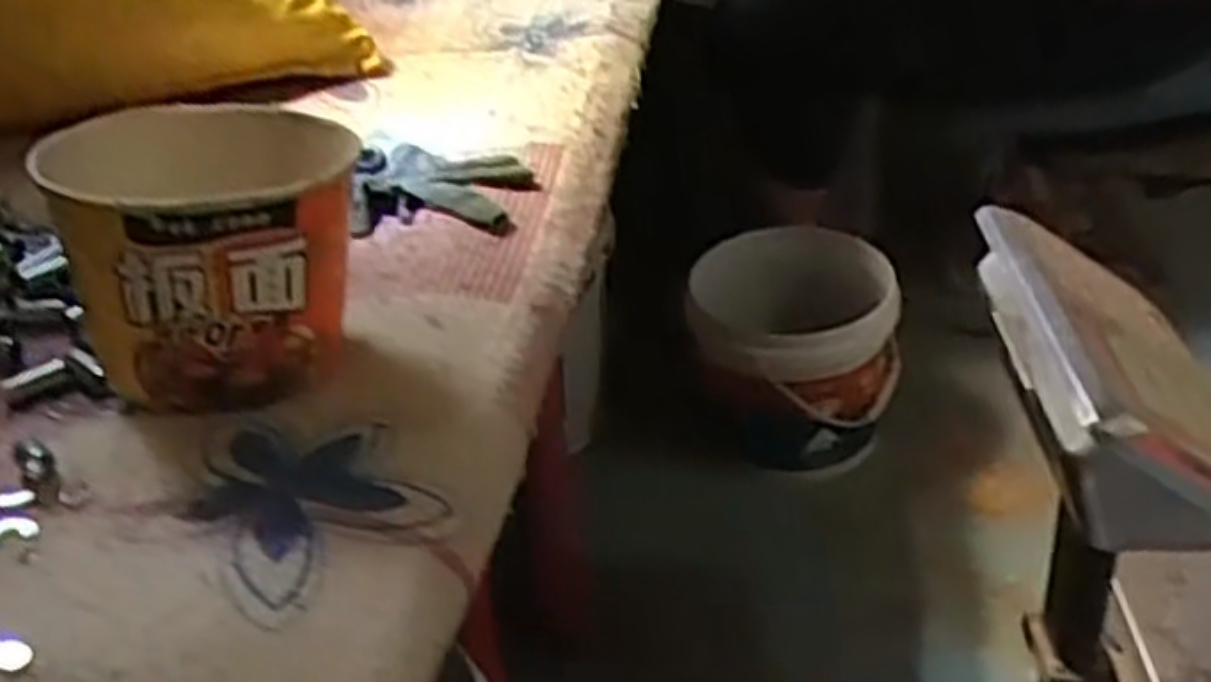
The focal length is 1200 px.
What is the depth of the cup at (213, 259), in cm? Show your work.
Opposite edges: (24, 166), (354, 166)
Actual size ~ 16.0 cm
Size in pixels = 354 - 24 = 330 px
Distance = focal length * actual size / size in pixels = 1200 * 16.0 / 330 = 58.2 cm
